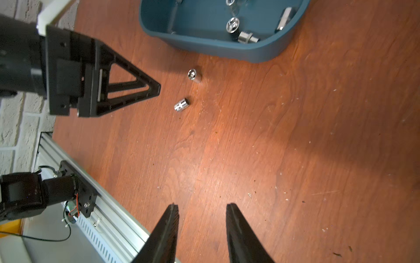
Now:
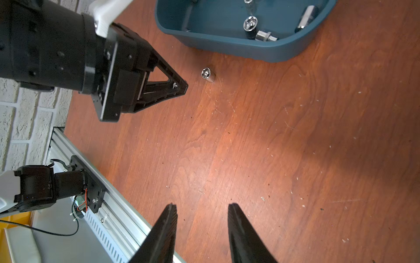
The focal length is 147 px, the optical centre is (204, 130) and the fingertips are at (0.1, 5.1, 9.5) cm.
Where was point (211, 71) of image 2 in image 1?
[197, 72]
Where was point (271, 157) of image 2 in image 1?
[256, 154]
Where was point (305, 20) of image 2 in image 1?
[284, 22]
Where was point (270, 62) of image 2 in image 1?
[253, 63]
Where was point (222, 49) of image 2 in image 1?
[206, 51]
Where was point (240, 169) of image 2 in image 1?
[227, 167]
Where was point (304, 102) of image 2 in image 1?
[285, 101]
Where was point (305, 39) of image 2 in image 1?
[283, 40]
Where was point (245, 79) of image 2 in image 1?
[230, 79]
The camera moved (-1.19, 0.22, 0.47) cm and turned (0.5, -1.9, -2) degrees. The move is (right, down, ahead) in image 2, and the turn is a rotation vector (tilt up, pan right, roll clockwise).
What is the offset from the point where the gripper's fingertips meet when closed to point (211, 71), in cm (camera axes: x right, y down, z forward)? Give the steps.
Match in image 1: (197, 72)
Lens distortion: small
Without the rotation = (197, 72) rotated by (-0.5, 1.9, 2) degrees = (204, 73)
Parallax in x = 204 − 211 = -7 px, too small to triangulate
Depth by eye ≈ 23.9 cm
Right of the camera ≈ 1.2 cm
Down from the camera ≈ -8.8 cm
Offset = (right, down, depth) − fingertips = (1.2, -8.8, 23.9) − (0.1, 5.1, 9.5) = (1.1, -13.9, 14.4) cm
Between the fingers? no
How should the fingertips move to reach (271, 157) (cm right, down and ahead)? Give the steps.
Match in image 1: (256, 154)
Lens distortion: small
Without the rotation = (256, 154) rotated by (-0.5, 1.9, 2) degrees = (261, 158)
Parallax in x = 261 − 271 = -10 px
Pixels from centre = 261 − 204 = 57 px
Depth = (focal length × move right − pixels from centre × move ahead) ÷ parallax = (147 × (-1.19) − 57 × 0.47) ÷ (-10) = (-174.93 − 26.79) ÷ (-10) = -201.72 ÷ (-10) = 20.2 cm
Right of the camera ≈ 9.2 cm
Down from the camera ≈ 3.4 cm
Offset = (right, down, depth) − fingertips = (9.2, 3.4, 20.2) − (0.1, 5.1, 9.5) = (9.1, -1.7, 10.7) cm
Between the fingers? no
